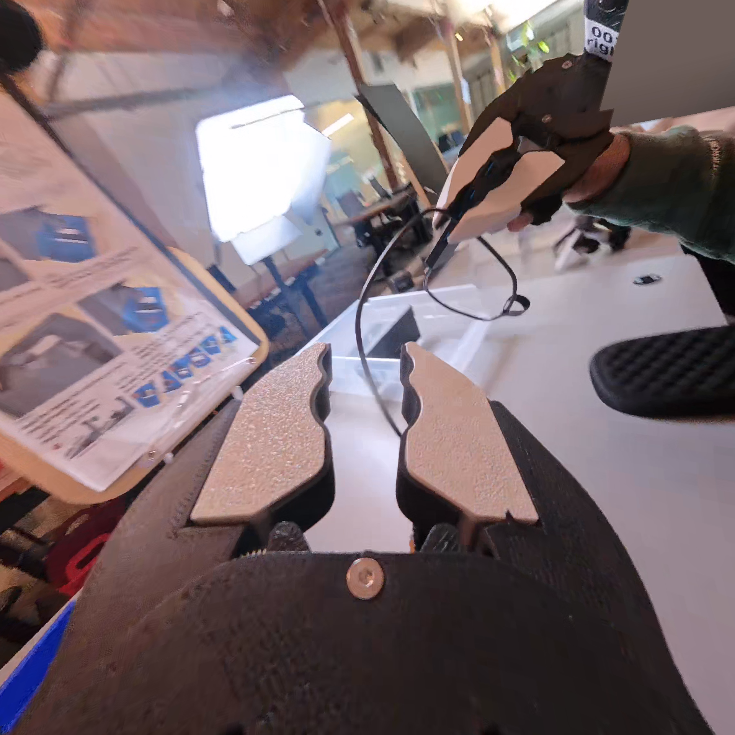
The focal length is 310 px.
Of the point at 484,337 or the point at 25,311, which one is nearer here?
the point at 25,311

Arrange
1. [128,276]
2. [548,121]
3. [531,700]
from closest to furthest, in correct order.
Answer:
[531,700] < [548,121] < [128,276]

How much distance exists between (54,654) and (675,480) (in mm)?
590

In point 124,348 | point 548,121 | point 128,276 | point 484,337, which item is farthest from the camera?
point 484,337

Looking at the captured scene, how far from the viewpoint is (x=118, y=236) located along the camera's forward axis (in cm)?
43.8

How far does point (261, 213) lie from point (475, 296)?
54.3 centimetres

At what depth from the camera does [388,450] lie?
0.443m

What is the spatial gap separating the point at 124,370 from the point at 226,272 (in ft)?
16.488

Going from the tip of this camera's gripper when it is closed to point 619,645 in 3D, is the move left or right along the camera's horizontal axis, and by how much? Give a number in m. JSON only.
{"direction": "right", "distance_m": 0.038}

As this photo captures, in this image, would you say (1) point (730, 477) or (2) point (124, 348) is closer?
(1) point (730, 477)

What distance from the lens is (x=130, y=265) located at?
1.441 feet

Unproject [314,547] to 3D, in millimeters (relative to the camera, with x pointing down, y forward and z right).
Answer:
(214, 367, -63)

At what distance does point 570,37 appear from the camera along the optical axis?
455.6 centimetres

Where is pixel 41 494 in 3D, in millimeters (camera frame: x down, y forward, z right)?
(508, 1238, -1307)

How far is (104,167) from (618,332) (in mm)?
5419

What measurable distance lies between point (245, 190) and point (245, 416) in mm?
708

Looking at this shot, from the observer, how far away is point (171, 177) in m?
4.236

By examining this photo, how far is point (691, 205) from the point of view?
0.272 metres

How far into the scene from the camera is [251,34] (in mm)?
4447

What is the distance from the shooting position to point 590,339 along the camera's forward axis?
1.493 feet

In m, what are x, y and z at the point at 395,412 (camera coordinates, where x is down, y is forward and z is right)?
(0.073, 0.507, 0.046)

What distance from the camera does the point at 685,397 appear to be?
30.8cm

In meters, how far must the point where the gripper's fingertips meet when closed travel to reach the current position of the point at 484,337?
0.479

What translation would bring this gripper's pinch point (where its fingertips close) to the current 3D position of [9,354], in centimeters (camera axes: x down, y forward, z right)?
(-0.5, 18.5, -38.1)

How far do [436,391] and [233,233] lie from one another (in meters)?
0.771

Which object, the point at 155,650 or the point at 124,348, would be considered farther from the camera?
the point at 124,348

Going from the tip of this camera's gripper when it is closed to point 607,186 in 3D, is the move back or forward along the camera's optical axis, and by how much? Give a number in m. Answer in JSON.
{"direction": "forward", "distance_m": 0.125}
